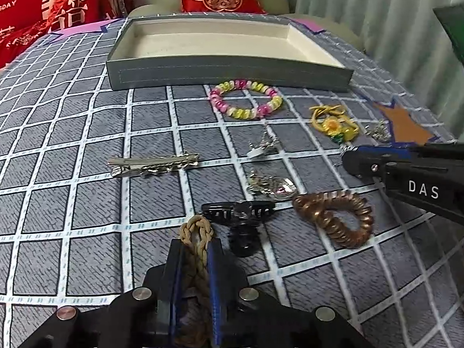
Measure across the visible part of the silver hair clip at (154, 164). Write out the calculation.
True size ≈ 6.2 cm
Endpoints: (112, 167), (198, 162)
Apparent size = √((198 − 112)² + (167 − 162)²) = 86 px
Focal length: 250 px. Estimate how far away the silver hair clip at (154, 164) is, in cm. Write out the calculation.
Distance from the camera = focal length × true size ÷ apparent size = 250 × 6.2 ÷ 86 = 18.0 cm
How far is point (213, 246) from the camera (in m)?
0.111
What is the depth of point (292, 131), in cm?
20.2
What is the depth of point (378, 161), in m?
0.134
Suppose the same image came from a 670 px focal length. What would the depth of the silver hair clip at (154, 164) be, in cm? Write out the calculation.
Distance from the camera = focal length × true size ÷ apparent size = 670 × 6.2 ÷ 86 = 48.3 cm
